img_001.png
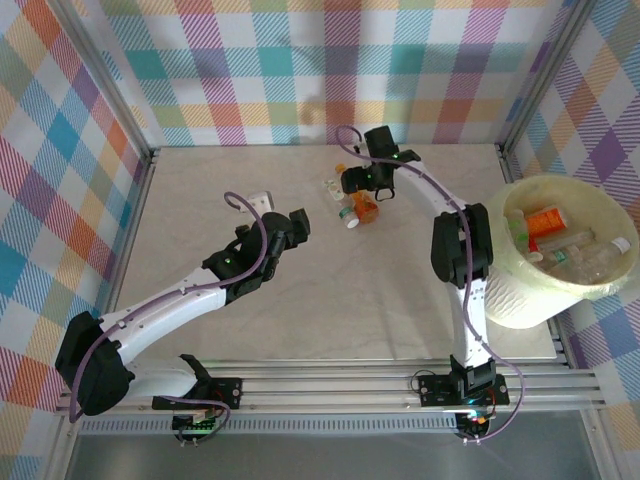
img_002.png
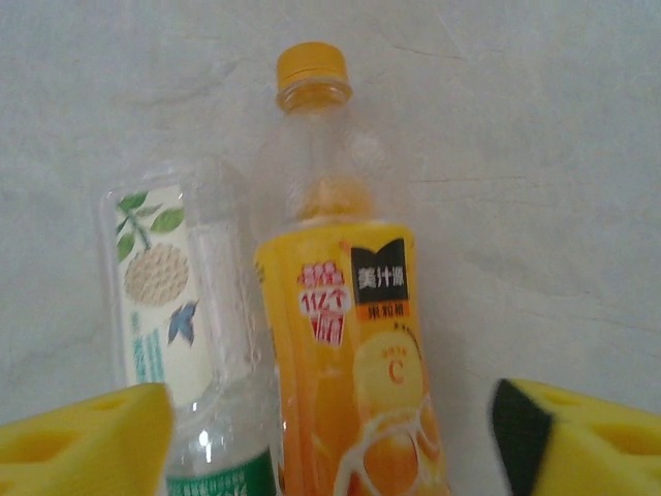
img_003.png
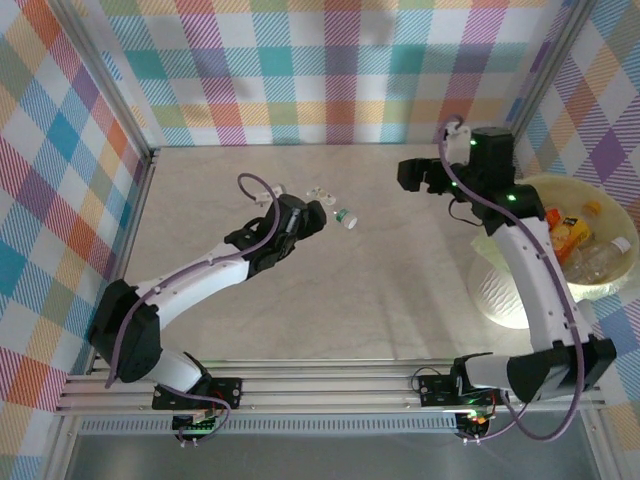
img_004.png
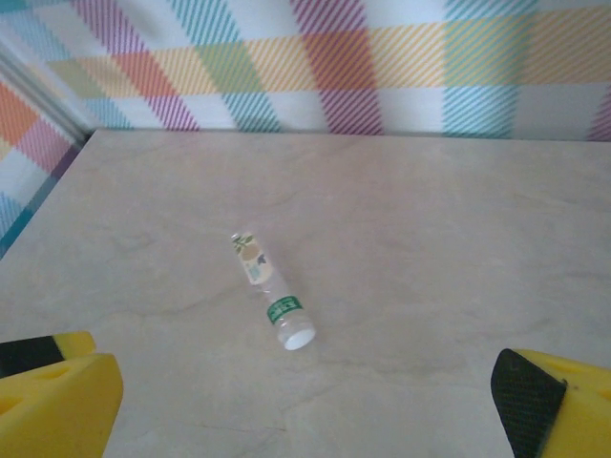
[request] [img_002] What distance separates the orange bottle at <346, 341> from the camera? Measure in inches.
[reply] about 5.0in
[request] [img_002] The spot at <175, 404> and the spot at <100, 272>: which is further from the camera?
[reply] the spot at <100, 272>
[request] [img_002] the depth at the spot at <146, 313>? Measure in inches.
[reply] about 5.5in
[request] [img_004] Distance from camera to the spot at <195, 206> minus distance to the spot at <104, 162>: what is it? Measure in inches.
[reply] about -5.6in
